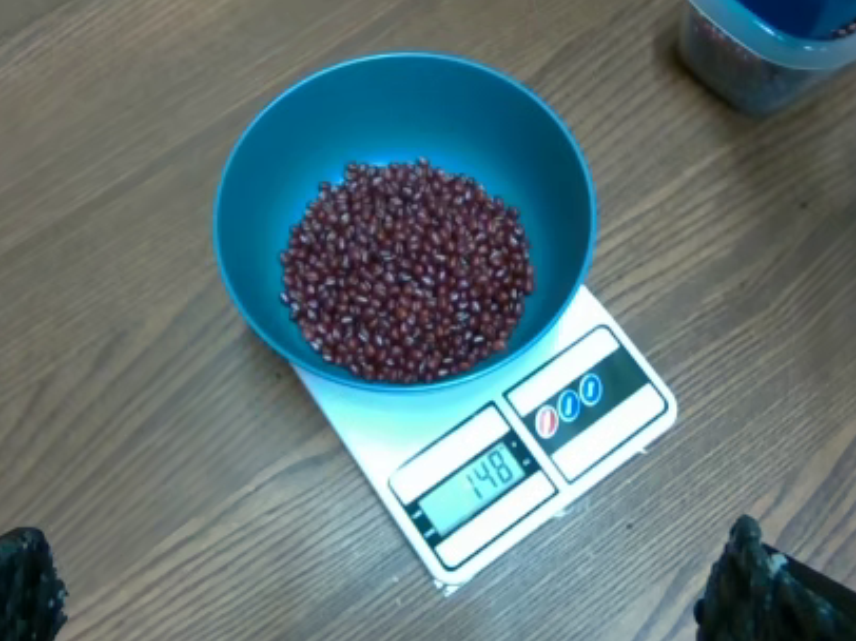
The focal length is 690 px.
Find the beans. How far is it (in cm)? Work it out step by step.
Location: (405, 266)
Endpoints: (296, 224), (517, 324)
Apparent span = √((517 − 296)² + (324 − 224)²) = 243 px
True span ≈ 12.5 cm
Distance from the camera = focal length × true span ÷ apparent span = 690 × 12.5 ÷ 243 = 35.5 cm
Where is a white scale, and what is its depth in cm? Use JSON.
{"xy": [528, 462], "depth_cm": 34.2}
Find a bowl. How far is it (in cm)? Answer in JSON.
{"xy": [268, 136], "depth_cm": 32.7}
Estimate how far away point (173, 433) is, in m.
0.37
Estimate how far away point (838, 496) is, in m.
0.34
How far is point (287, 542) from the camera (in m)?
0.35
